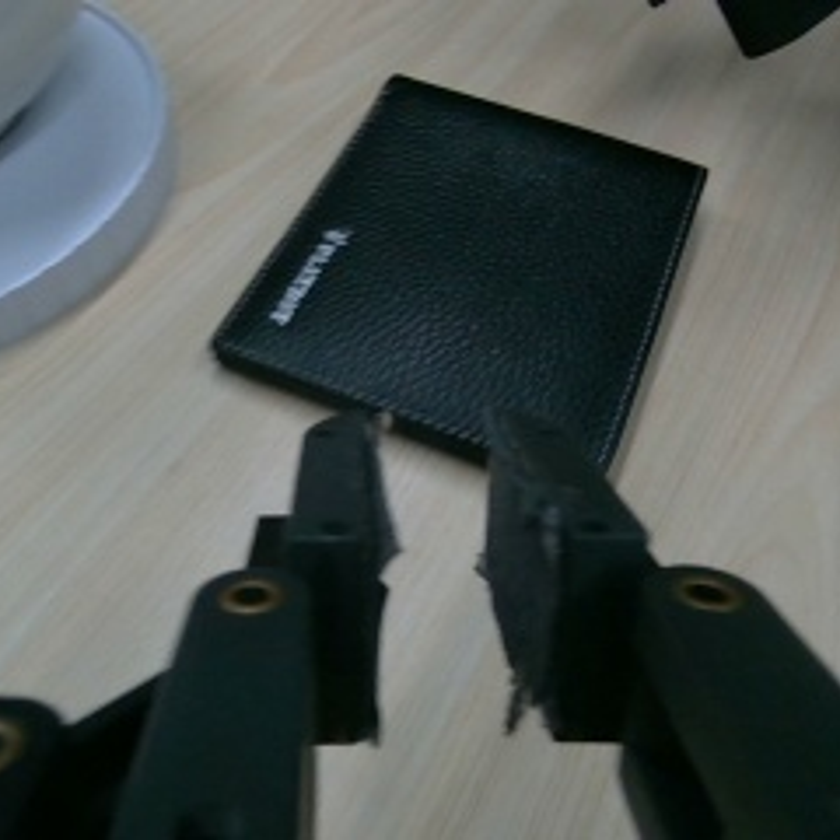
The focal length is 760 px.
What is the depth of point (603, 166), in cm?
21.9
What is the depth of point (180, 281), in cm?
20.7
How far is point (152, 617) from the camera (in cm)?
15.4
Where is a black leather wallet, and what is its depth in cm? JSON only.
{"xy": [449, 302], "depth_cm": 18.9}
